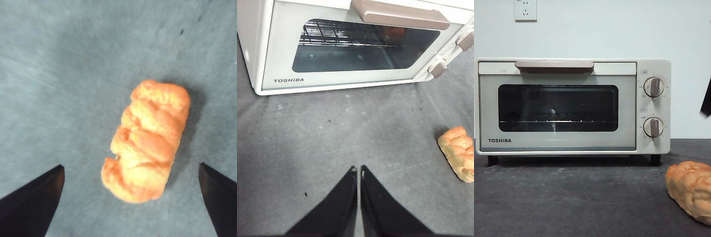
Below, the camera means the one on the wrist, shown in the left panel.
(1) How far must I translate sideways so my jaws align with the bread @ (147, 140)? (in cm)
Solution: right by 1.3 centimeters
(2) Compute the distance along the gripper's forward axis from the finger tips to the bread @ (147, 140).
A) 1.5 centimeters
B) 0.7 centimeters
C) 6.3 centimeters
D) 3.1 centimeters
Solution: C
